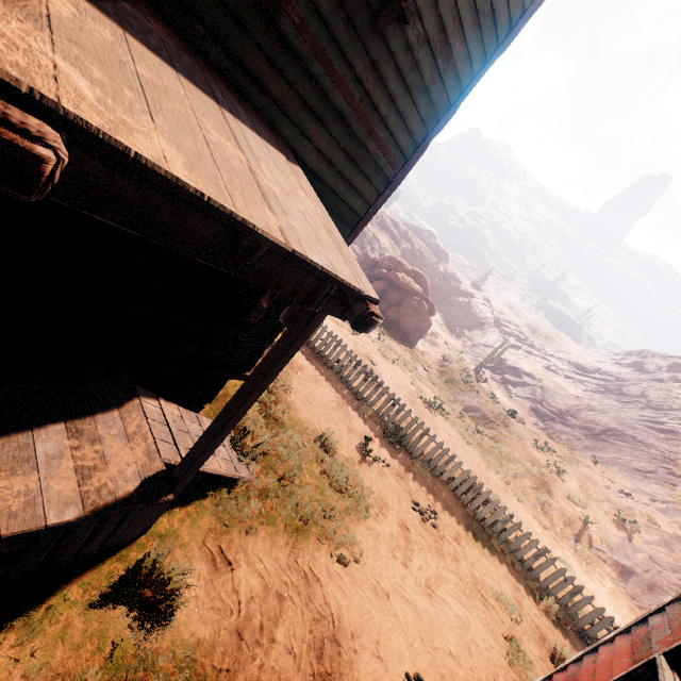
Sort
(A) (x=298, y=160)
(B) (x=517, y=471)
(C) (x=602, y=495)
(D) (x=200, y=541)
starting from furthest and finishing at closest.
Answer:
1. (C) (x=602, y=495)
2. (B) (x=517, y=471)
3. (D) (x=200, y=541)
4. (A) (x=298, y=160)

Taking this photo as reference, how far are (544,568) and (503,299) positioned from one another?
7076cm

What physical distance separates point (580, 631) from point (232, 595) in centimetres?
932

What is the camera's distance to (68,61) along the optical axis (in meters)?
1.04

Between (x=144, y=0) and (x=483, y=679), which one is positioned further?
(x=483, y=679)

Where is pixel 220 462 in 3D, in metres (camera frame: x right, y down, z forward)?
(-1.67, 1.70, 4.74)

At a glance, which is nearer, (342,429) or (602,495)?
(342,429)

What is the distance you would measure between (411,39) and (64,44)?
381 centimetres

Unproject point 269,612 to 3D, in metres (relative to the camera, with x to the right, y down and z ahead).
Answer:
(-0.83, 3.20, 4.01)

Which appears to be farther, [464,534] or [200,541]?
[464,534]

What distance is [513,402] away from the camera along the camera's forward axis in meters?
37.6

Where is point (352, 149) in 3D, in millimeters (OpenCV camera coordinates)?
(150, -2334, 4160)

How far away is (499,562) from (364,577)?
16.0ft

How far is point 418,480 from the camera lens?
9.38m

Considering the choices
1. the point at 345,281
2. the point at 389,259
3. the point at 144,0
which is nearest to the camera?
the point at 345,281

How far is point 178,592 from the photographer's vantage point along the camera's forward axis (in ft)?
11.1

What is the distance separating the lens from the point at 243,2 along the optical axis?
8.80 feet

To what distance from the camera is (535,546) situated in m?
8.77

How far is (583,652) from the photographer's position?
156 inches

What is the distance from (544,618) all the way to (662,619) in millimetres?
5573

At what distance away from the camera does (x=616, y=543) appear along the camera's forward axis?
13766 mm

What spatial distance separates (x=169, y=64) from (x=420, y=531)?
8.54m

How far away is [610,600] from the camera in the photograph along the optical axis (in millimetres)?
11461
